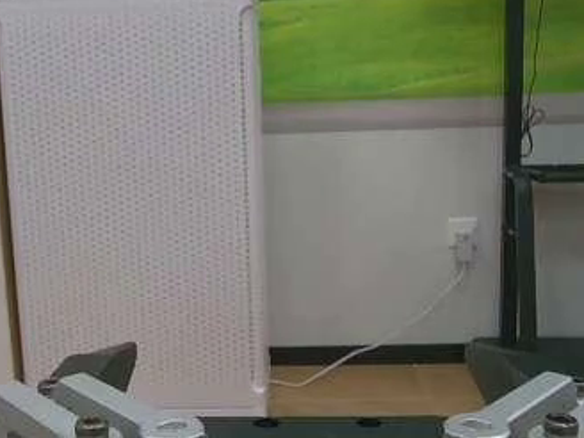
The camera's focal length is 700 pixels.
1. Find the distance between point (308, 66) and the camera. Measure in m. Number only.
1.95
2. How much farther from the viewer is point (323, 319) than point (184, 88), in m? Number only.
0.61
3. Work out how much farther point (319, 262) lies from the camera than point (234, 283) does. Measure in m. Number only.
0.50
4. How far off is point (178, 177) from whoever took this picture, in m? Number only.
1.52
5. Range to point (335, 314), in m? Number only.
2.09
